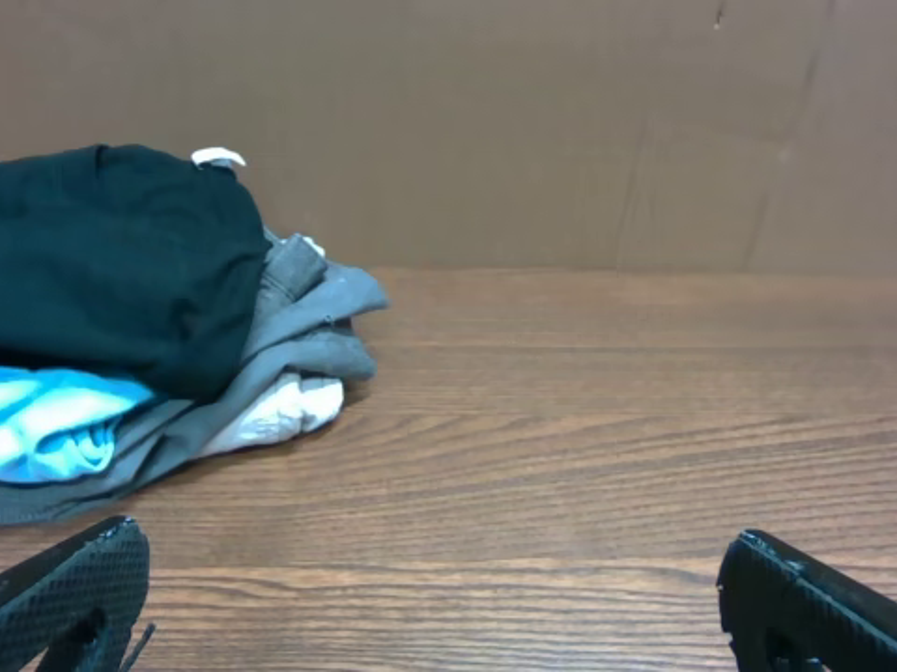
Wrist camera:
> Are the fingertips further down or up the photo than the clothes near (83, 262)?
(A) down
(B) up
A
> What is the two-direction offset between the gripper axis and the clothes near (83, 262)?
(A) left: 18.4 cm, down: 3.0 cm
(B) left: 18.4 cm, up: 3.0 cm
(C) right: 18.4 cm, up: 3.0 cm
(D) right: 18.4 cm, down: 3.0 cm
A
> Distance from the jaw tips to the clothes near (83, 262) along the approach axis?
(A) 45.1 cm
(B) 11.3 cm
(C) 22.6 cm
C
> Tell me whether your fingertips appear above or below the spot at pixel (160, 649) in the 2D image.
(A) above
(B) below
A
